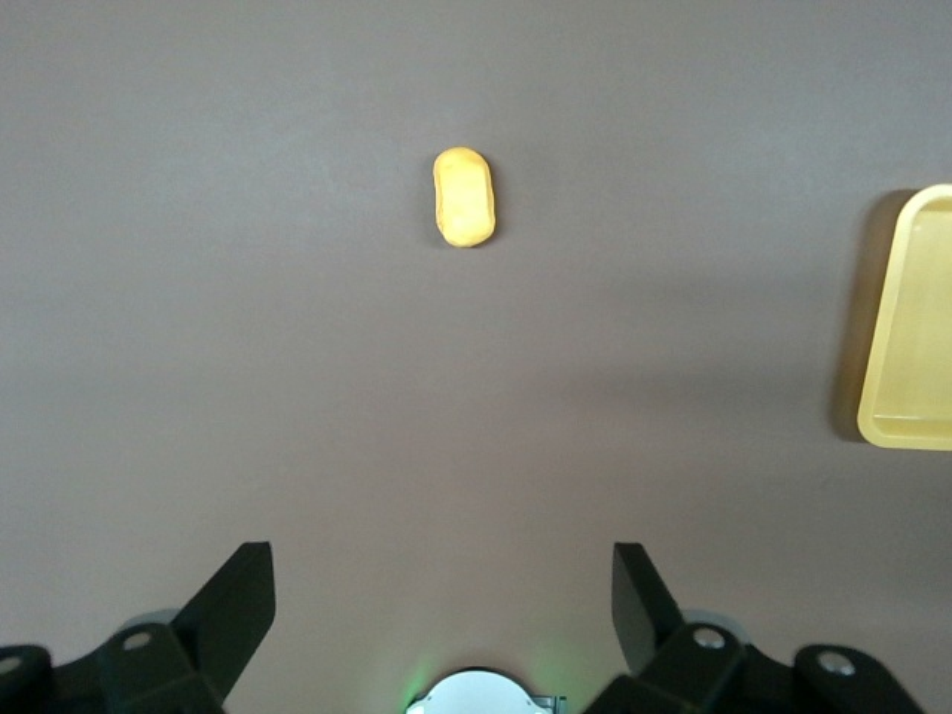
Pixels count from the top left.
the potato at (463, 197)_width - 0.056m
